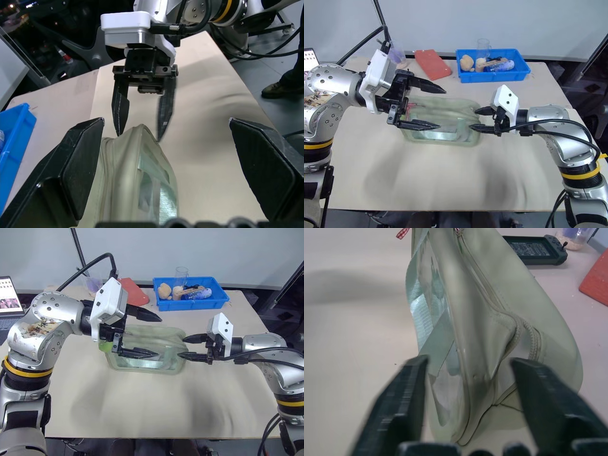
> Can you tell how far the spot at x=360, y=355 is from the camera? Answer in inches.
That's 10.0 inches.
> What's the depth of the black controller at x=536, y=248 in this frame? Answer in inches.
Estimated at 18.2 inches.
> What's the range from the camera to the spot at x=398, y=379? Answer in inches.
It's about 3.0 inches away.
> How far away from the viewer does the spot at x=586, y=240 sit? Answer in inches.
21.1 inches.
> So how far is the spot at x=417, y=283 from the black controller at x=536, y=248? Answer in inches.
About 14.1 inches.
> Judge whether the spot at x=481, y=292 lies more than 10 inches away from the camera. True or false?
false
